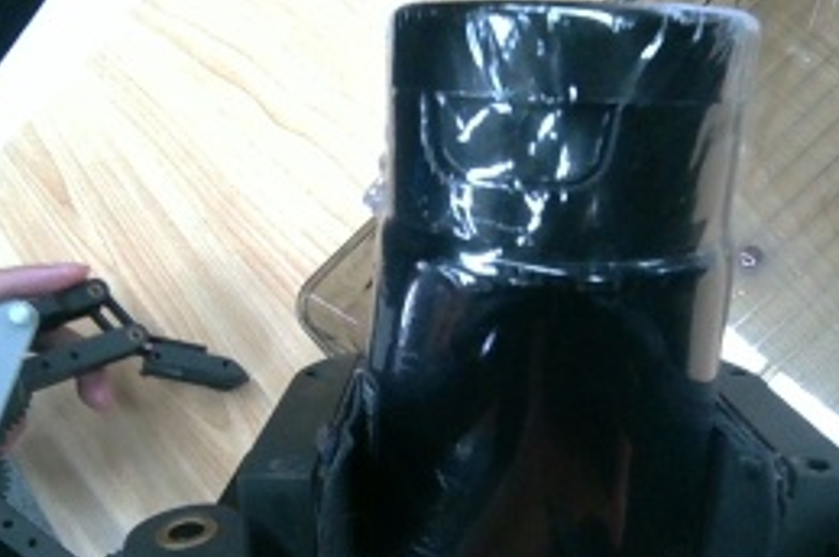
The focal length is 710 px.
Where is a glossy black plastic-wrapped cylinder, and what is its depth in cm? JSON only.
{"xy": [568, 114], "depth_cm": 6.4}
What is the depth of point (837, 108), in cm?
26.3
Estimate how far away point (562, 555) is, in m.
0.075
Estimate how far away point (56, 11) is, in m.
0.392
